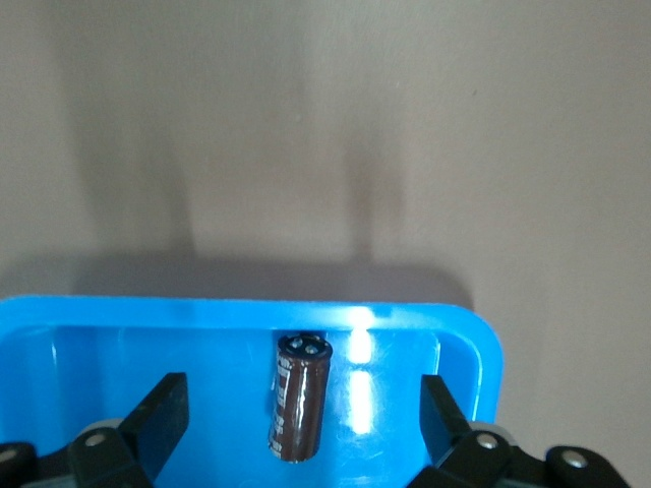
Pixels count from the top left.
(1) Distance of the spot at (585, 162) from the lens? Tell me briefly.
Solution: The depth of the spot at (585, 162) is 21.0 centimeters.
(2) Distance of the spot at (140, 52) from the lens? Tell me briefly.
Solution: The depth of the spot at (140, 52) is 18.5 centimeters.
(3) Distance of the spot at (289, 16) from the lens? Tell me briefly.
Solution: The depth of the spot at (289, 16) is 18.6 centimeters.
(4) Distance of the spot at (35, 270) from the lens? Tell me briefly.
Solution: The depth of the spot at (35, 270) is 20.7 centimeters.
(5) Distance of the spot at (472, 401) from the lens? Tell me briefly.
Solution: The depth of the spot at (472, 401) is 20.6 centimeters.
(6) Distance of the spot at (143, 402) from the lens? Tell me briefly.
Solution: The depth of the spot at (143, 402) is 12.6 centimeters.
